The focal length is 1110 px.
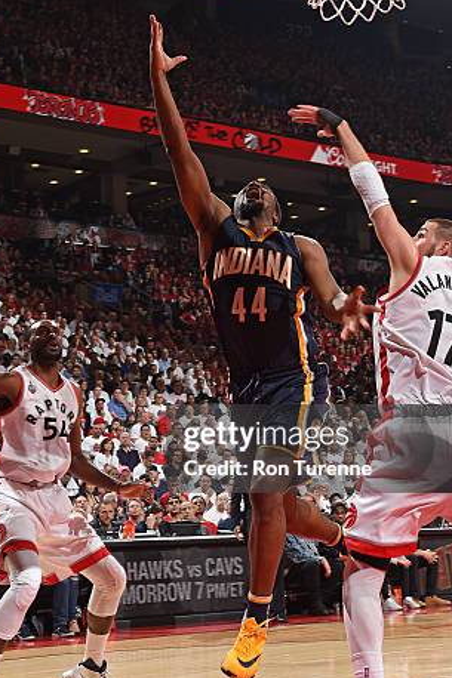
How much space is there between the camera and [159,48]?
5.18 metres

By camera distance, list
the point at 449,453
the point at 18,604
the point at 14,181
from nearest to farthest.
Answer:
1. the point at 449,453
2. the point at 18,604
3. the point at 14,181

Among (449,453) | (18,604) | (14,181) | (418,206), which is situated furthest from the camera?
(418,206)

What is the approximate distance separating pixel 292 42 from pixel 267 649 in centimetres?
2239

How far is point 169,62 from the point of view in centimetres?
520

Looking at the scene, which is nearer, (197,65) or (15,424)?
(15,424)

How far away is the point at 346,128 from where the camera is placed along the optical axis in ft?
14.6

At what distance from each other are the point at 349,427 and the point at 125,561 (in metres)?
7.56

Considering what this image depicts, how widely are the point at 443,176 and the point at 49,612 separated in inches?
719

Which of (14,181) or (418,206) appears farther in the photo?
(418,206)

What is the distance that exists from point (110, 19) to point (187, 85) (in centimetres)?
292

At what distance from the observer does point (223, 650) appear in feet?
28.4

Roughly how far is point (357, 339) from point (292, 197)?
6.44 m

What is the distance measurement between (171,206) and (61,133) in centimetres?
397

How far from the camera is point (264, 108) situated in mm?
25191

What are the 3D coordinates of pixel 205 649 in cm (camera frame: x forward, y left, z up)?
(871, 16, -240)

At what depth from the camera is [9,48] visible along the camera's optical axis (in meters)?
22.0

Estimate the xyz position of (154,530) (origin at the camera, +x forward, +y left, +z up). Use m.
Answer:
(11.75, 0.74, -2.00)

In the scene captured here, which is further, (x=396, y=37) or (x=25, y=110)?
(x=396, y=37)

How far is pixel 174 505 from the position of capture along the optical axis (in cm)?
1236

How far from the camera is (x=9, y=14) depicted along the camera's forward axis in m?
23.5

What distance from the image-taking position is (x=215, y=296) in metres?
5.35

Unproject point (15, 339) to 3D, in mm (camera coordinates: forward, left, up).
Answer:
(16117, 3035, -9)
